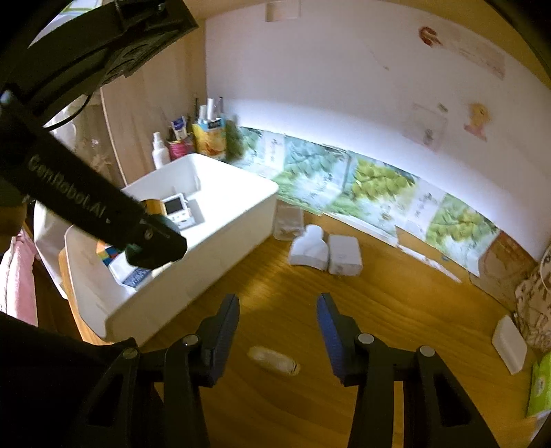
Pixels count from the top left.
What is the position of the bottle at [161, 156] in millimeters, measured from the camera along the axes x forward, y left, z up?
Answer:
(421, 280, 208)
